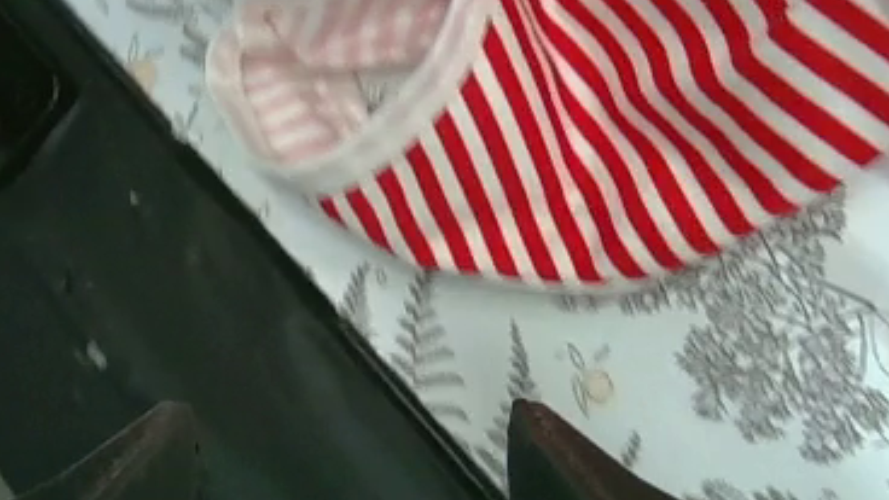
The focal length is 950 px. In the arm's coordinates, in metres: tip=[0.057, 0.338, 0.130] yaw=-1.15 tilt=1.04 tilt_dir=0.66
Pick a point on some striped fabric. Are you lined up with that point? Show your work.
Striped fabric: pixel (634, 27)
Going straight down, the gripper lands at: (519, 424)
Gap right in the image ~ 0.037 m
Gap up in the image ~ 0.094 m
Image right, in the arm's axes = (cos(yaw), sin(yaw)) = (cos(-1.15), sin(-1.15)) = (0.408, -0.913)
Image up, in the arm's axes = (-sin(yaw), cos(yaw)) = (0.913, 0.408)
Move = gap right * image right + gap up * image up = 0.037 * (0.408, -0.913) + 0.094 * (0.913, 0.408) = (0.101, 0.005) m
New position = tip + move = (0.057, 0.338) + (0.101, 0.005) = (0.158, 0.343) m
Distance to move = sqrt(0.101**2 + 0.005**2) = 0.101 m
Lined up (within 0.02 m)? 0.101 >= 0.02, so no
